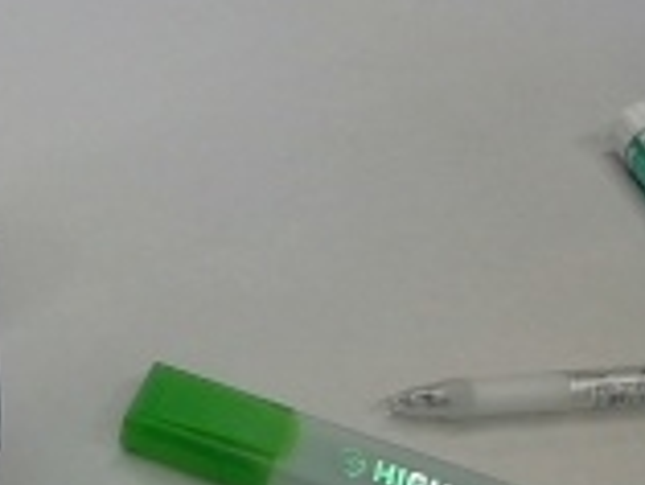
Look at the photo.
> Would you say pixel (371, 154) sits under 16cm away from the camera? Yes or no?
No
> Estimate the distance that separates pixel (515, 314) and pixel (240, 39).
About 18.2cm
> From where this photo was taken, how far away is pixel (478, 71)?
About 41.7cm
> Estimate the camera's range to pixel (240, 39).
About 39.7cm
